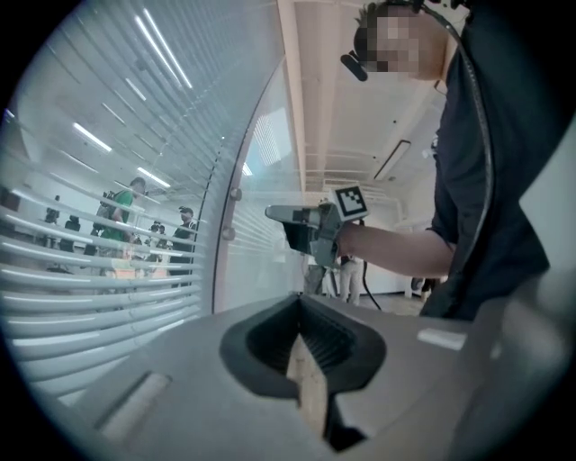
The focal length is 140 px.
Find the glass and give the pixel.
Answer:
(117,212)

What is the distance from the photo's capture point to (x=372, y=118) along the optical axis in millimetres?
1666

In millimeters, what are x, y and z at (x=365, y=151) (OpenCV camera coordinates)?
(1572, -1588, 2389)

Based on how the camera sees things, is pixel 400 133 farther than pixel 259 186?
Yes

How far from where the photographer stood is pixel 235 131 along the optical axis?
312mm

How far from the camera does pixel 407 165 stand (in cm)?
230.2

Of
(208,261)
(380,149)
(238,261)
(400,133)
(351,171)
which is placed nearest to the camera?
(208,261)

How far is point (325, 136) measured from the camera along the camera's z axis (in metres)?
2.238

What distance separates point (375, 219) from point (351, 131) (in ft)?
7.223

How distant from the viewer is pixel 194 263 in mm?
223

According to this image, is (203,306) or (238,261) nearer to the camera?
(203,306)

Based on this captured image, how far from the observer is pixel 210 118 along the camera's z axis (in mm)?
218

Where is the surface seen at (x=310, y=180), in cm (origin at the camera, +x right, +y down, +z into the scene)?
(56.7, -129.2, 354.3)

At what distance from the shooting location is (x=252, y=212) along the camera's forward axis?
0.464 m

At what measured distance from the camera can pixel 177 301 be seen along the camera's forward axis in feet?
0.570

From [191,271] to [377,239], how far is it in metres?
0.360

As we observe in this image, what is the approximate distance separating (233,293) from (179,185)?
0.984 ft

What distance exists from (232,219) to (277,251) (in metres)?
0.537
